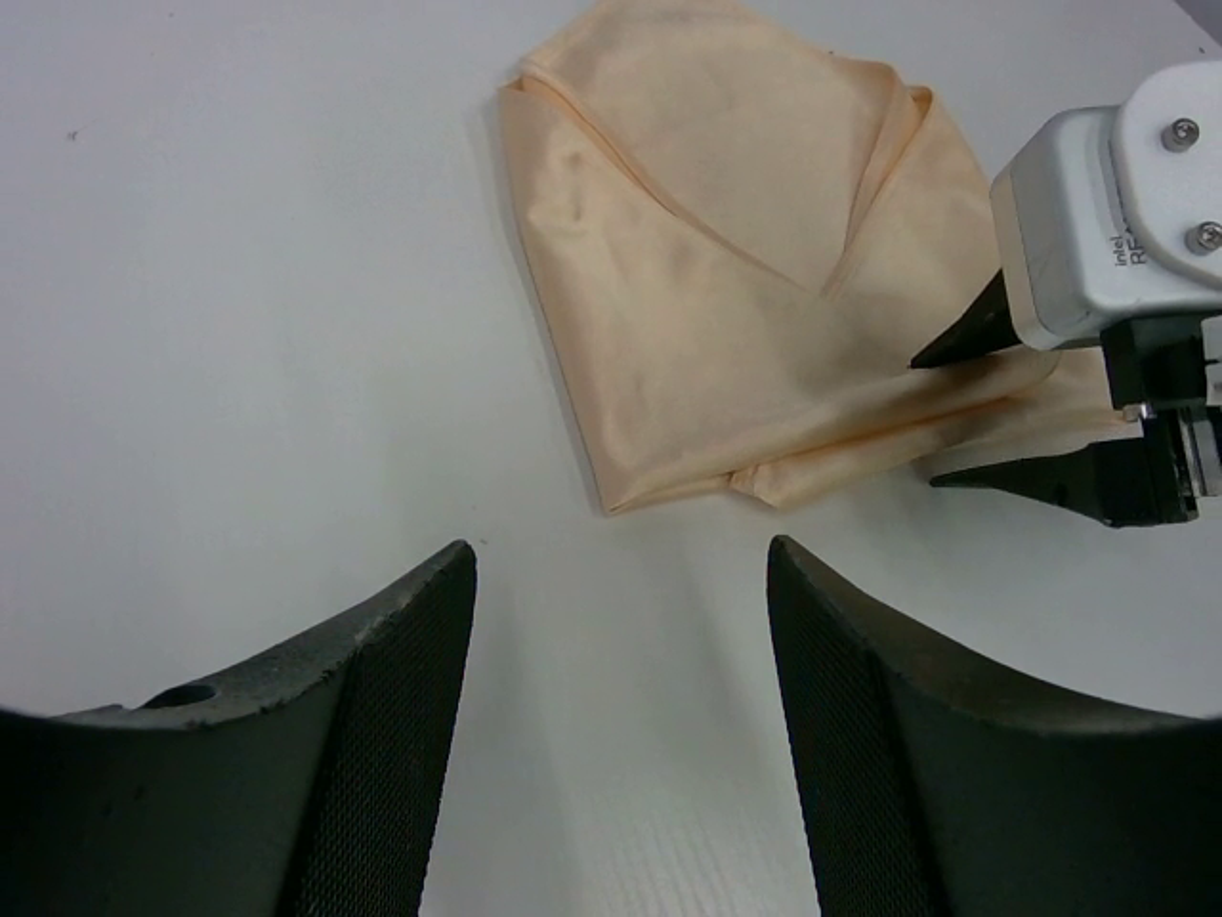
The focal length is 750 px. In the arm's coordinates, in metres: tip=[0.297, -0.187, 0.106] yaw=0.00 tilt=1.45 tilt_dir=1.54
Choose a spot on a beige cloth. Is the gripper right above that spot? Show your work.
Beige cloth: pixel (753, 214)
Where the gripper would land: (544, 686)
Offset right in the picture ≈ 0.086 m
Offset up in the picture ≈ 0.222 m
Picture right, in the arm's axes = (cos(yaw), sin(yaw)) = (cos(0.00), sin(0.00)) = (1.000, 0.000)
Picture up, in the arm's axes = (-sin(yaw), cos(yaw)) = (0.000, 1.000)
Move = offset right × picture right + offset up × picture up = 0.086 × (1.000, 0.000) + 0.222 × (0.000, 1.000) = (0.086, 0.222) m
Target = tip + move = (0.297, -0.187) + (0.086, 0.222) = (0.383, 0.035) m
Length of the move = √(0.086² + 0.222²) = 0.238 m
Lined up (within 0.02 m)? 0.238 ≥ 0.02, so no
